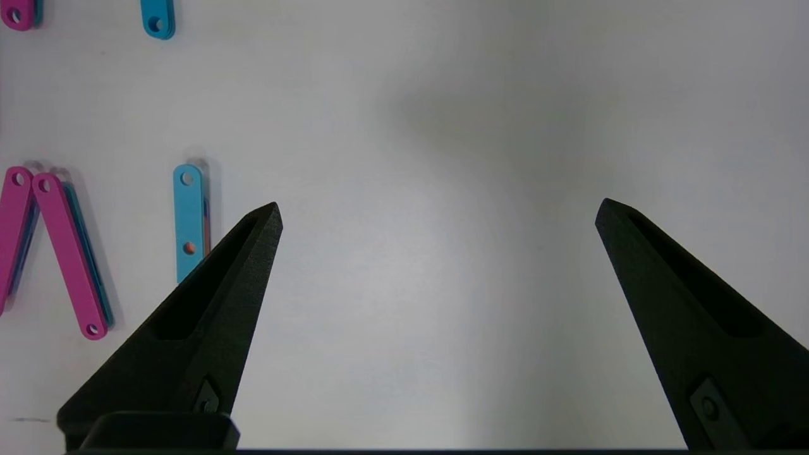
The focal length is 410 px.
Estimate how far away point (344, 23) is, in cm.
26.9
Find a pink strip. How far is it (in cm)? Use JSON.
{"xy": [48, 191], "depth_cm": 29.4}
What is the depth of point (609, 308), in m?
0.29
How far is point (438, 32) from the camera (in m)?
0.27
